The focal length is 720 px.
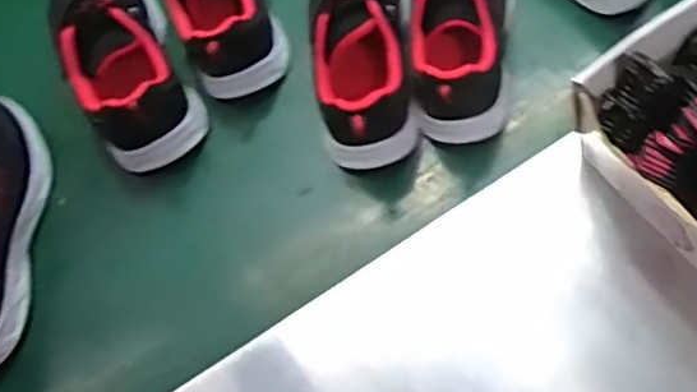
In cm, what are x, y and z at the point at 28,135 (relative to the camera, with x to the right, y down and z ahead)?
(-25.7, -5.6, 67.9)

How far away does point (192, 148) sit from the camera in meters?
0.649

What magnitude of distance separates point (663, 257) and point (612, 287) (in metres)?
0.045

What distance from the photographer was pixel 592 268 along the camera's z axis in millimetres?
520

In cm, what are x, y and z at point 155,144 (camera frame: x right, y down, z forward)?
(-14.8, -4.5, 63.3)

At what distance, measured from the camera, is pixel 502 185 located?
21.78 inches

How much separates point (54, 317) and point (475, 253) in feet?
1.033

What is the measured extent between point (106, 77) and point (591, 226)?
16.40 inches

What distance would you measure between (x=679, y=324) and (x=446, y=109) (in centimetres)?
24.6

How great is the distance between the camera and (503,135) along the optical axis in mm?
596

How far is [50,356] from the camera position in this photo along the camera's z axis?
59.5cm

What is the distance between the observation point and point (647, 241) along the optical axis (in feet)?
1.627

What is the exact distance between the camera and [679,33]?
0.498 metres

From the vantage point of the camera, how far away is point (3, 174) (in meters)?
0.638

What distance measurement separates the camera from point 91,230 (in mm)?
642

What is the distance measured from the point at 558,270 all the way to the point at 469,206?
84mm

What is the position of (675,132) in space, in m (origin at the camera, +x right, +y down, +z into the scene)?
(0.224, -0.042, 0.455)
